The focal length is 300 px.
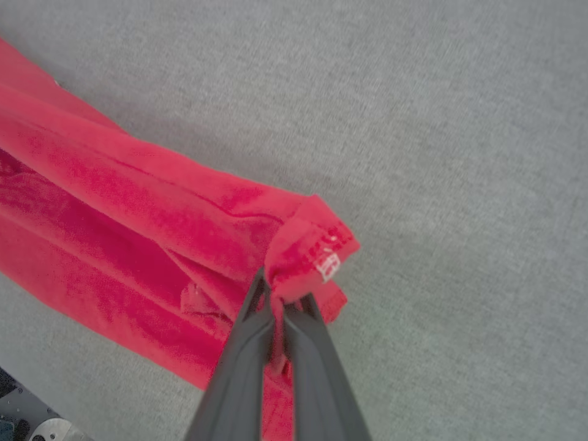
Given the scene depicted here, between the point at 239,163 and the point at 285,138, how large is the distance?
0.105 ft

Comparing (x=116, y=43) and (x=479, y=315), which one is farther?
(x=116, y=43)

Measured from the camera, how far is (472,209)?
17.7 centimetres

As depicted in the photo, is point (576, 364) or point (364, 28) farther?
point (364, 28)

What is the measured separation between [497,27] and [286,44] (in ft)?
0.439

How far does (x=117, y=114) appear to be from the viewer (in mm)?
207

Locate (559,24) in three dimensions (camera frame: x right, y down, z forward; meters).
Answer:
(0.170, -0.125, 0.203)

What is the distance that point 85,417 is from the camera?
0.621ft

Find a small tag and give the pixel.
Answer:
(331, 263)

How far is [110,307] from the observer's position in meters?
0.179

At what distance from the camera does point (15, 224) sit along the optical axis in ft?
0.619

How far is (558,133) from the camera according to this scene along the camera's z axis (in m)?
0.184

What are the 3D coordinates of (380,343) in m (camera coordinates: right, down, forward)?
(0.049, 0.069, 0.168)

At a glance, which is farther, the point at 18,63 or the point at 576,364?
the point at 18,63

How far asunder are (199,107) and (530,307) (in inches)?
9.01

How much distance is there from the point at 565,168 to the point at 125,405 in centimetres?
30.8

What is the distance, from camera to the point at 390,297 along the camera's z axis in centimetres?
17.1

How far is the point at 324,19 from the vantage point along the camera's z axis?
0.687 feet
